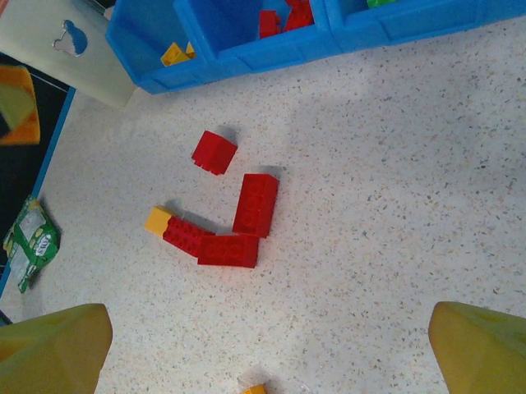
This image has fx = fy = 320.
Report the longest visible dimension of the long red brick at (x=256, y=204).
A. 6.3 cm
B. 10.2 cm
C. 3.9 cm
A
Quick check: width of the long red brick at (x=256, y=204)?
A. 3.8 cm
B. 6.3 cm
A
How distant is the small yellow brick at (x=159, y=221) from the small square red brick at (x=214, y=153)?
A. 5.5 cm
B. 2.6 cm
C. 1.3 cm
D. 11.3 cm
D
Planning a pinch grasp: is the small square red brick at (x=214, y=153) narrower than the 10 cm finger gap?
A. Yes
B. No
A
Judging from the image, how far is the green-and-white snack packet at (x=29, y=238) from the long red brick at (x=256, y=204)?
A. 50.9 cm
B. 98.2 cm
A
